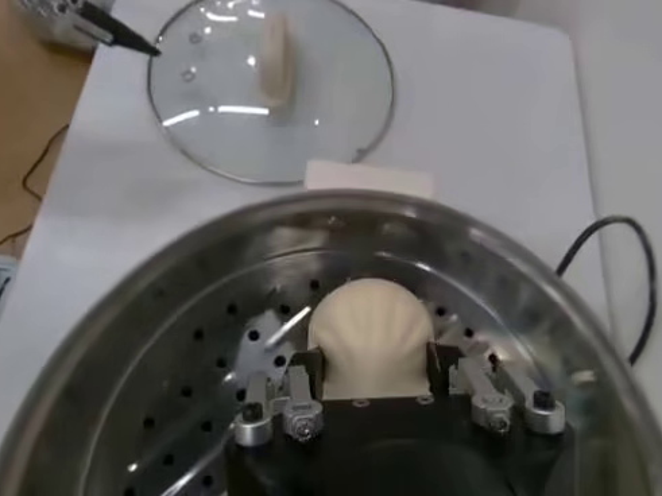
(1) Point (196,368) and point (349,95): which of them is farther from the lens?
Solution: point (349,95)
(2) What's the distance to point (255,329) from the camera position (mm)? Digits only.
Solution: 276
(3) From where the camera is, is point (637,357) the more distant one compared to point (6,173)? Yes or no?
Solution: no
(4) Is point (132,41) nearer to the camera than point (266,309), or the other way round?
Solution: point (266,309)
(5) How far is point (637,357) to point (255,329) (mm)? Digits only.
Solution: 369
(6) distance point (349,95) and point (196,368)
(Unit: mm) Digits only.
Solution: 369
